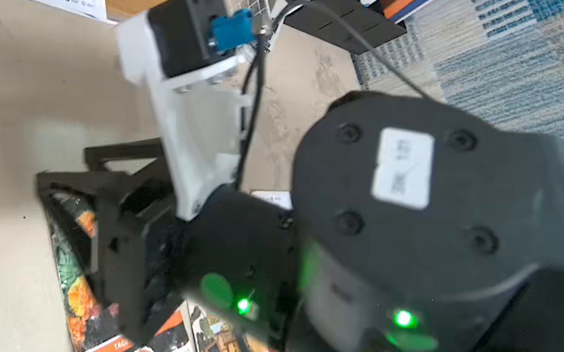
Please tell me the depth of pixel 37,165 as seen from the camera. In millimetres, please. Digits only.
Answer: 298
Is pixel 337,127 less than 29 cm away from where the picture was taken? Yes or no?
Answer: Yes
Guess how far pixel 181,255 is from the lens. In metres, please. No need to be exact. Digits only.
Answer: 0.20
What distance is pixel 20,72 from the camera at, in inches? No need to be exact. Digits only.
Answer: 12
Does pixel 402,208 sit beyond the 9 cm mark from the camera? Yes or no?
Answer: Yes
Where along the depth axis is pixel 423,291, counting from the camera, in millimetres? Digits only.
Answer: 113
